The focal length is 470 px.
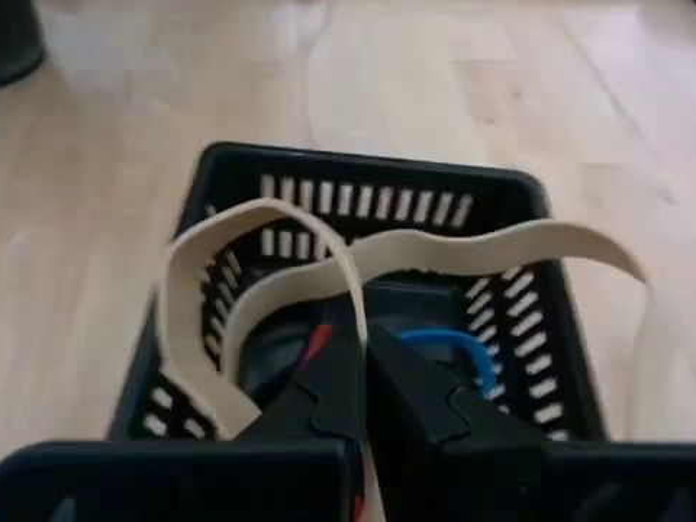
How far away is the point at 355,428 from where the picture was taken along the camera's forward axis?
63mm

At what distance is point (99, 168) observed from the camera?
217mm

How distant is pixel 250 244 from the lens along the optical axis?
176 millimetres

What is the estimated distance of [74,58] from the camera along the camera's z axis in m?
0.267

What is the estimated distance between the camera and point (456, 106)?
0.895 feet

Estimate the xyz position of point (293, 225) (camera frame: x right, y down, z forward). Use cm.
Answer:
(-2.0, -1.3, 17.2)

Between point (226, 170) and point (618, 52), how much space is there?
0.296 m

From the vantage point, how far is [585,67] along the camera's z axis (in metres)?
0.310

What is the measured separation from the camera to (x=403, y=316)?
178mm

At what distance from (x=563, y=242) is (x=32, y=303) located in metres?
0.186

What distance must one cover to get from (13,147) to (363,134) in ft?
0.578

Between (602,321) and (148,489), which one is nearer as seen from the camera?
(148,489)

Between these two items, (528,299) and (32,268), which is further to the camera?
(32,268)

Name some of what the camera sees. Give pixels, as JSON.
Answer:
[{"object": "tan band", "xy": [279, 276]}]

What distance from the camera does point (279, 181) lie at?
161 millimetres

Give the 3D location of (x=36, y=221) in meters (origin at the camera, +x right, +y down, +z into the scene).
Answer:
(-0.136, -0.018, 0.195)

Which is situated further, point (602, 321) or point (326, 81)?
point (326, 81)
